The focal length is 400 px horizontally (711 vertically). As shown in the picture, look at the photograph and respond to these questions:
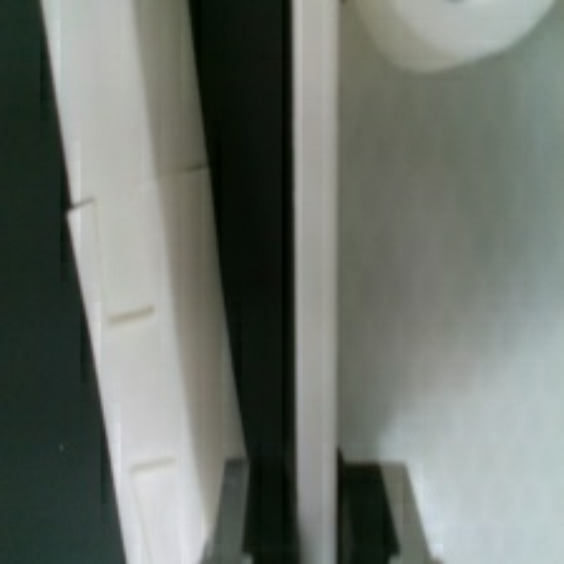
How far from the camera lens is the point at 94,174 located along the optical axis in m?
0.087

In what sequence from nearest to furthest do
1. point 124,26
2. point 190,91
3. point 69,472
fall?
point 124,26
point 190,91
point 69,472

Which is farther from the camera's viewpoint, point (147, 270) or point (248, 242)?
point (248, 242)

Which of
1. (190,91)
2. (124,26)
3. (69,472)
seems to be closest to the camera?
(124,26)

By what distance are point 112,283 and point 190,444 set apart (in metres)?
0.027

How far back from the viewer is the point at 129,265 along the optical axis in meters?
0.088

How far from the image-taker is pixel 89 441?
0.423 feet

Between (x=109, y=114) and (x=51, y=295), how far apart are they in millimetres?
59

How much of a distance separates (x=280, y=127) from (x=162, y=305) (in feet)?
0.134

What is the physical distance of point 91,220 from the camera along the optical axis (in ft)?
0.290

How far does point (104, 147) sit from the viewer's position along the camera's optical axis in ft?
0.282

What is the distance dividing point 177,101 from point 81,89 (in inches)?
0.81

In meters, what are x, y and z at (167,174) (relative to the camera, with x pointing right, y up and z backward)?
(-0.026, 0.013, -0.088)

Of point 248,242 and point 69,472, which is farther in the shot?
point 69,472

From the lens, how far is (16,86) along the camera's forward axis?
11.9cm

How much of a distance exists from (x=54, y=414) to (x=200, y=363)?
6.9cm

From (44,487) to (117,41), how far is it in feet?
0.319

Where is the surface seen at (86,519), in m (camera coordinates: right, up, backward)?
(-0.066, -0.045, -0.133)

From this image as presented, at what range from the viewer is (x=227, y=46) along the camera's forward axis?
0.349 feet

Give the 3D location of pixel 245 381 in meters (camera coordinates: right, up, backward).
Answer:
(-0.012, -0.017, -0.115)

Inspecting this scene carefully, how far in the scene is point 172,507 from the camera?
0.093 m

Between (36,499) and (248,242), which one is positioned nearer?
(248,242)

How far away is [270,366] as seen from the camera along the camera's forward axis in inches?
4.48
